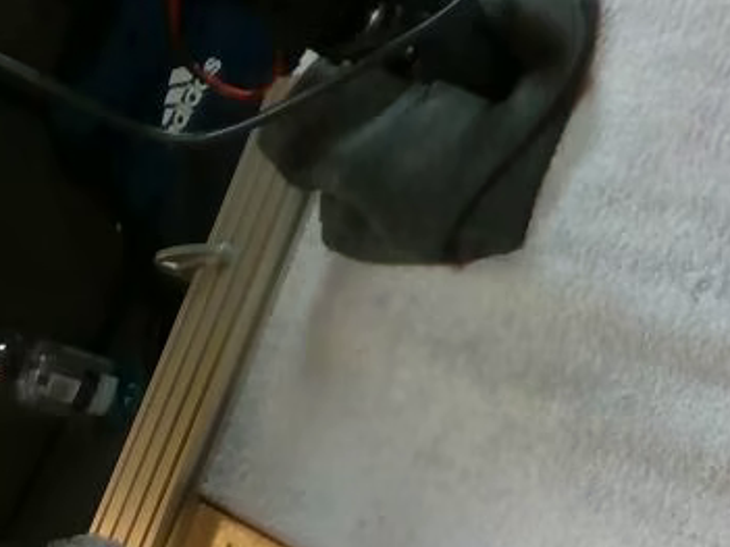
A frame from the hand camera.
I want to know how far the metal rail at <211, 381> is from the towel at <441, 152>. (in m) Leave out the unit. 0.268
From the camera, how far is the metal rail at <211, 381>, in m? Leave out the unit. 0.862
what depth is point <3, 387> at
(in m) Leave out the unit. 1.967
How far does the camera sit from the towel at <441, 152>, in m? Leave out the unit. 0.682
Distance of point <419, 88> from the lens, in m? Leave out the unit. 0.722
